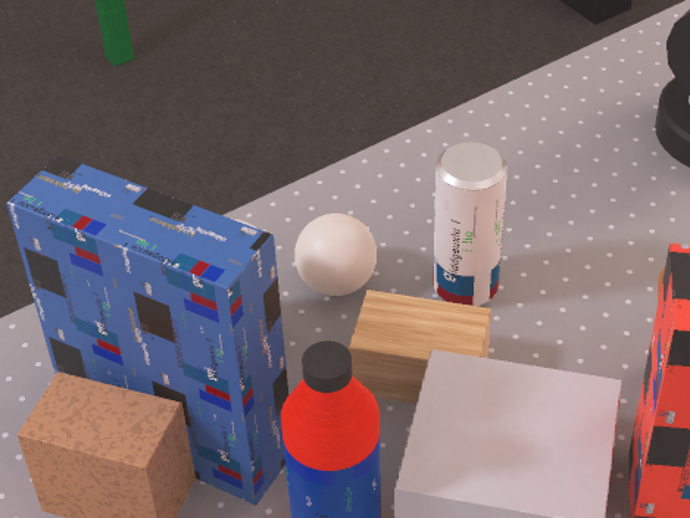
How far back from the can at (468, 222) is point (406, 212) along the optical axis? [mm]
151 mm
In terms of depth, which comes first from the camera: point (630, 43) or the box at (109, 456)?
the box at (109, 456)
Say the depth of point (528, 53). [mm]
2301 mm
